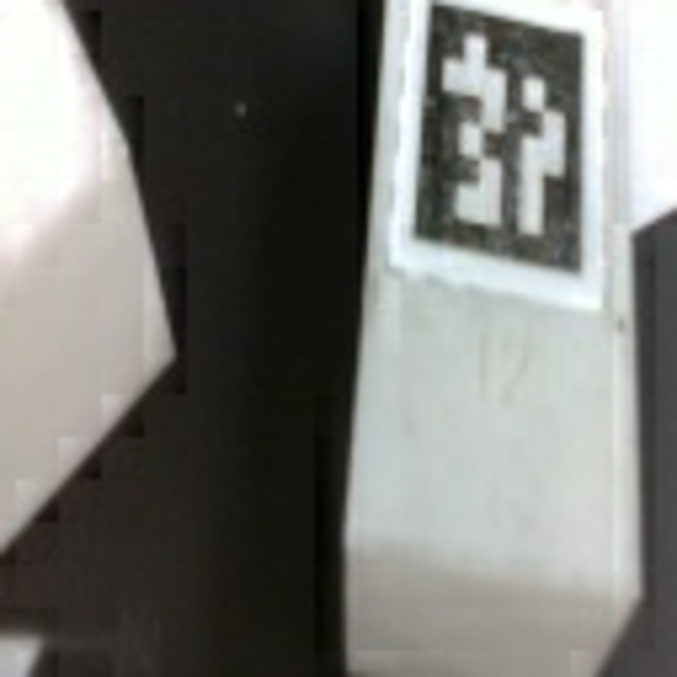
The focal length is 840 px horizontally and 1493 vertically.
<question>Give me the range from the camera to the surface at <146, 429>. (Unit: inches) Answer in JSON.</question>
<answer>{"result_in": 4.8}</answer>
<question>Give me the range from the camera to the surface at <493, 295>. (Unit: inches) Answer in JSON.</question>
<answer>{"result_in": 3.6}</answer>
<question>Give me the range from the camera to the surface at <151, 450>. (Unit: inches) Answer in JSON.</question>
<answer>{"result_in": 4.8}</answer>
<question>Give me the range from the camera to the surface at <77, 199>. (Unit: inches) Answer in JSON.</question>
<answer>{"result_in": 3.8}</answer>
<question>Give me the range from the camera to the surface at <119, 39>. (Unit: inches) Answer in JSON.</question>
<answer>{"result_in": 5.5}</answer>
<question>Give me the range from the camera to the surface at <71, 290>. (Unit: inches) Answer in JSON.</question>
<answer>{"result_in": 4.1}</answer>
